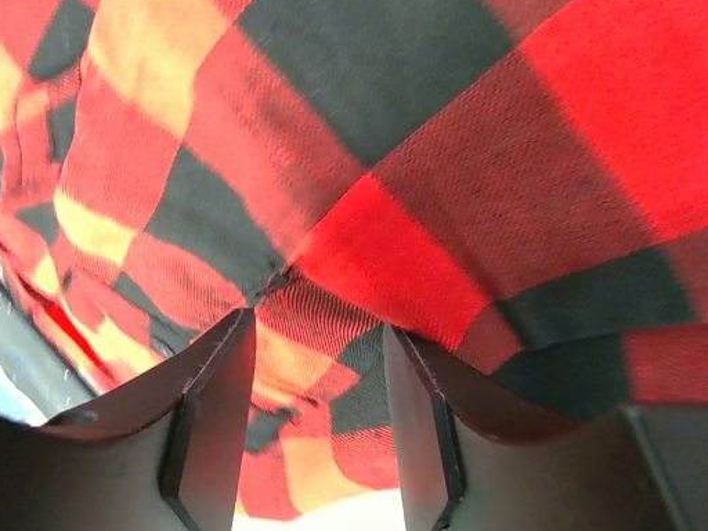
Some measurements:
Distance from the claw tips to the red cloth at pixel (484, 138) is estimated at 71 millimeters.
